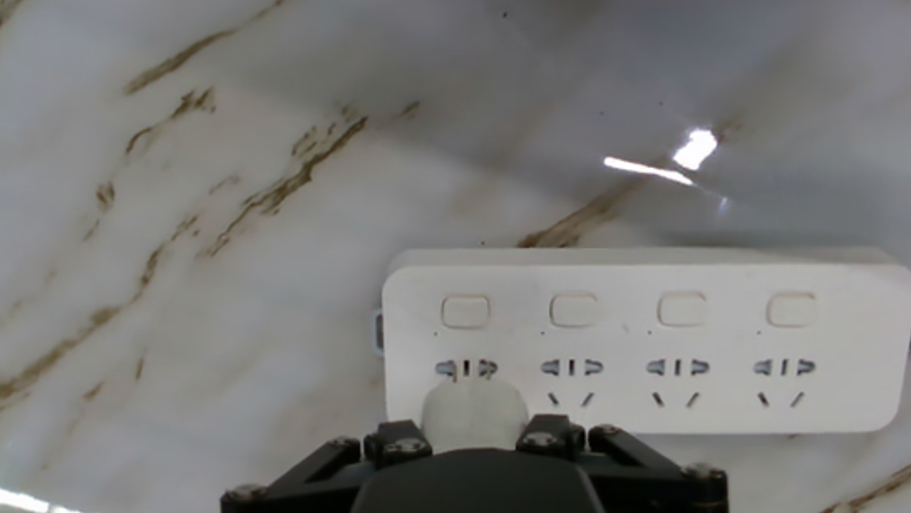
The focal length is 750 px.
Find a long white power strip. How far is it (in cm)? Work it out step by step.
Pixel: (648, 339)
Endpoints: (386, 340), (908, 340)
Size in pixels = 908 - 386 = 522 px
Real size: about 20.6 cm
Distance from the camera = focal length * real size / size in pixels = 750 * 20.6 / 522 = 29.6 cm
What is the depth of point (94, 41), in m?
0.292
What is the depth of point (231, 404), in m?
0.338
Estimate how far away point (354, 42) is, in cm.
29.3
